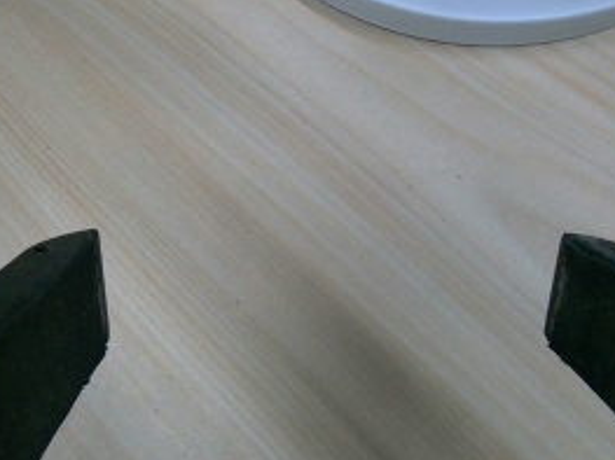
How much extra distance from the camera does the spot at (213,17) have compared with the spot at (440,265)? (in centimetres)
2.7
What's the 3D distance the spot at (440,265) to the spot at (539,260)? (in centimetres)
3.0
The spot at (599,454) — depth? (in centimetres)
14.5
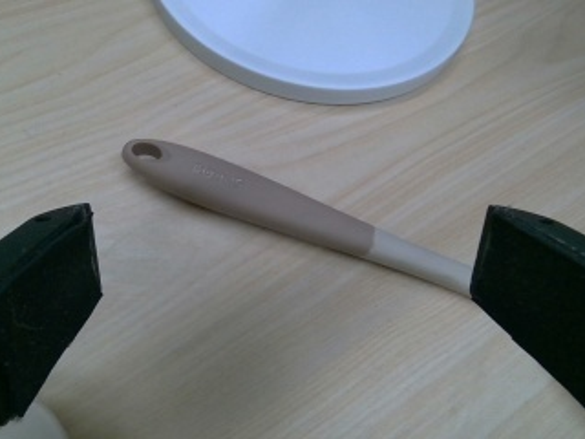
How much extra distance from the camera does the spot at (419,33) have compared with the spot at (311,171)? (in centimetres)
4.1
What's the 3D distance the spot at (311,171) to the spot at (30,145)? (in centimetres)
13.6
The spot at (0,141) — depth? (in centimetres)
17.4
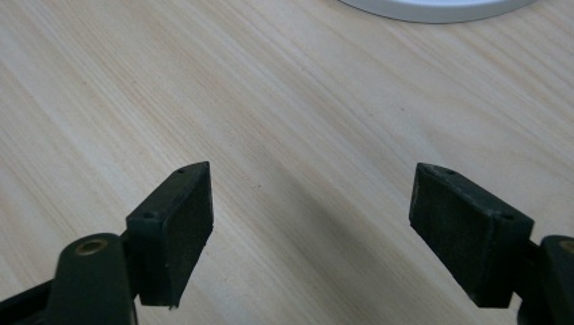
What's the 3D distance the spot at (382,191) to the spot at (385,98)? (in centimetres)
4.8
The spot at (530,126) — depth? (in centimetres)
14.3
